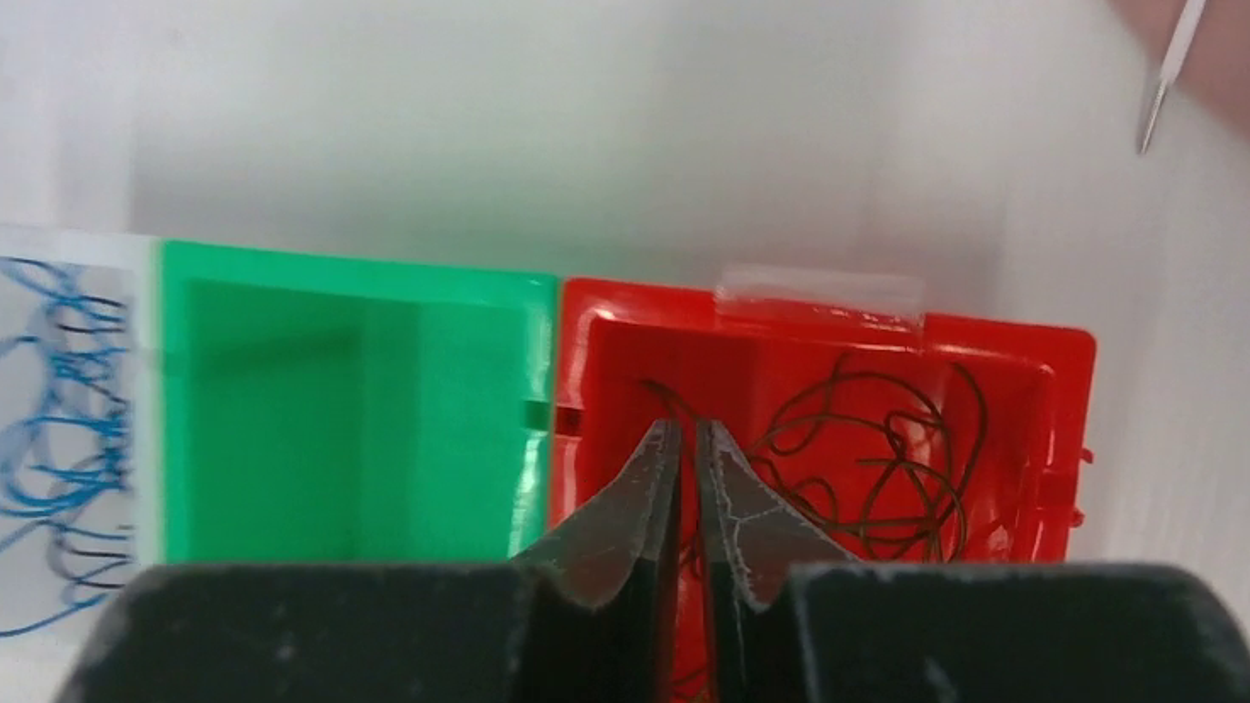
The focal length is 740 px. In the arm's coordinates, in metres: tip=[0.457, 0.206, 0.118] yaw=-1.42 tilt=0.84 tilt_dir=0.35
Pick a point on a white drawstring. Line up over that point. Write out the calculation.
White drawstring: at (1148, 129)
Going straight down, the gripper lands at: (751, 381)
Offset right in the picture ≈ 0.116 m
Offset up in the picture ≈ 0.075 m
Picture right, in the arm's axes = (cos(yaw), sin(yaw)) = (cos(-1.42), sin(-1.42)) = (0.150, -0.989)
Picture up, in the arm's axes = (-sin(yaw), cos(yaw)) = (0.989, 0.150)
Move = offset right × picture right + offset up × picture up = 0.116 × (0.150, -0.989) + 0.075 × (0.989, 0.150) = (0.092, -0.103) m
Target = tip + move = (0.457, 0.206) + (0.092, -0.103) = (0.549, 0.103) m
Length of the move = √(0.092² + (-0.103)²) = 0.138 m
Already lined up (within 0.02 m)? 0.138 ≥ 0.02, so no
